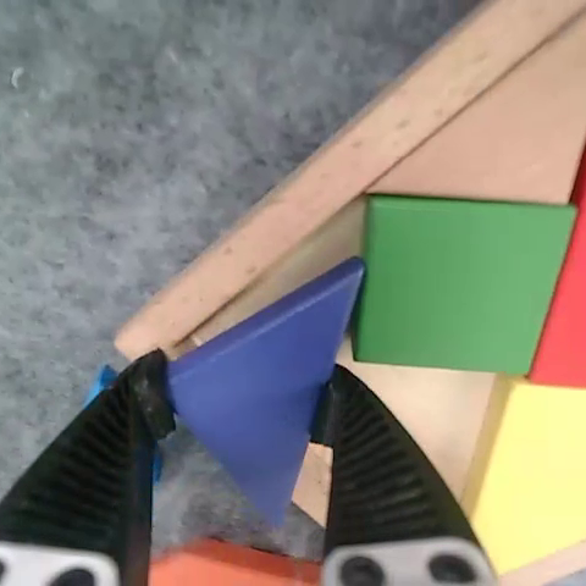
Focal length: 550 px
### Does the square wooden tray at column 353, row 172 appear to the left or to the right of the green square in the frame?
left

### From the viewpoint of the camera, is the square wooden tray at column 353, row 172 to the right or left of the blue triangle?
right

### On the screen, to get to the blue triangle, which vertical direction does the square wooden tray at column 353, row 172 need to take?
down

